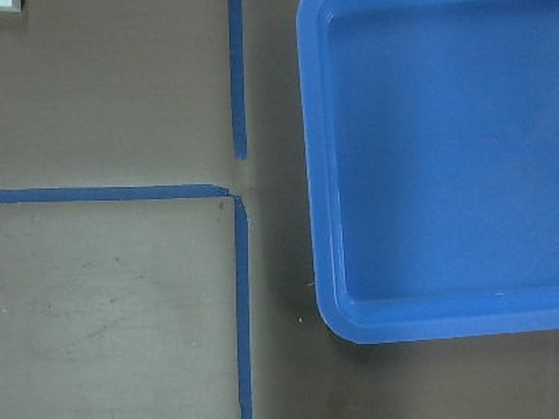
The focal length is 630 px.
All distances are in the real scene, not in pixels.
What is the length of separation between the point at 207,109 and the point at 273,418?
0.809 feet

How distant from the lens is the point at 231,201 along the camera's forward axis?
481 mm

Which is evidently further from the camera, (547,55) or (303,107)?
(547,55)

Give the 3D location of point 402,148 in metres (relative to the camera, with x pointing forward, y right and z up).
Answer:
(0.483, 0.092, 0.046)

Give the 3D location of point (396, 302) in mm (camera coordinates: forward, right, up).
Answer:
(492, 89, -72)

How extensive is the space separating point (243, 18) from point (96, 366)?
0.290 metres

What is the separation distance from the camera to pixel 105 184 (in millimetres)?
475

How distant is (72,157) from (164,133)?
0.236 feet

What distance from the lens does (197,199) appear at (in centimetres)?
48.0

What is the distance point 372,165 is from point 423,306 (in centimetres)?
11.3

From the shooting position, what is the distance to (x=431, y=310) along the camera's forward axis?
48.1cm

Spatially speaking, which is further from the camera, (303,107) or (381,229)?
(381,229)

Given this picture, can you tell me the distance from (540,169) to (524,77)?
0.229 feet

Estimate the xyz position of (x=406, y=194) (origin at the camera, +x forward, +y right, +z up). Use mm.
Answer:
(486, 96, 11)

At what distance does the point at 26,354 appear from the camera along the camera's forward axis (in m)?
0.484

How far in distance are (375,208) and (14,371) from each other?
310 mm

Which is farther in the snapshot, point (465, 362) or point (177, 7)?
point (465, 362)

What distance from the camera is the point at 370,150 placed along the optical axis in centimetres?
48.2

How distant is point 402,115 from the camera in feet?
1.576

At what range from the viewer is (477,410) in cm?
50.5

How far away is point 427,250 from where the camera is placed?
0.490m
